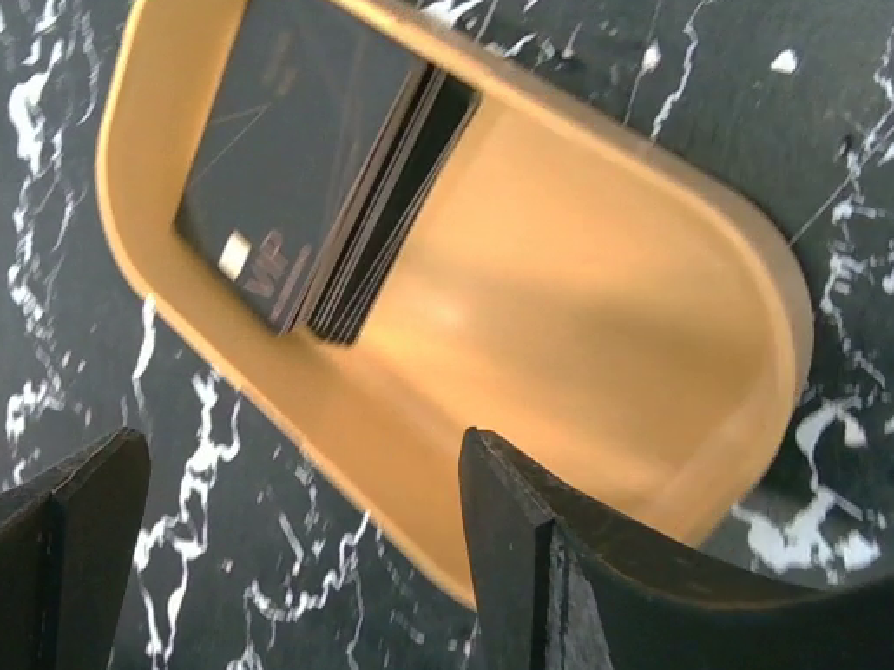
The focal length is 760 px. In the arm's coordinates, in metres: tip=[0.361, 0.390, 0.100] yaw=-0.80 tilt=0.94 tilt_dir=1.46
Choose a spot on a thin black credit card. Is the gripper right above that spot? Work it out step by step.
Thin black credit card: pixel (318, 75)
Going straight down, the gripper lands at: (479, 381)
Error right in the image ~ -0.034 m
Error up in the image ~ 0.079 m
Image right, in the arm's axes = (cos(yaw), sin(yaw)) = (cos(-0.80), sin(-0.80)) = (0.697, -0.717)
Image up, in the arm's axes = (-sin(yaw), cos(yaw)) = (0.717, 0.697)
Move = error right * image right + error up * image up = -0.034 * (0.697, -0.717) + 0.079 * (0.717, 0.697) = (0.033, 0.079) m
Goal = tip + move = (0.361, 0.390) + (0.033, 0.079) = (0.394, 0.469) m
Distance to move = sqrt(0.033**2 + 0.079**2) = 0.086 m
Lined up (within 0.02 m)? 0.086 >= 0.02, so no
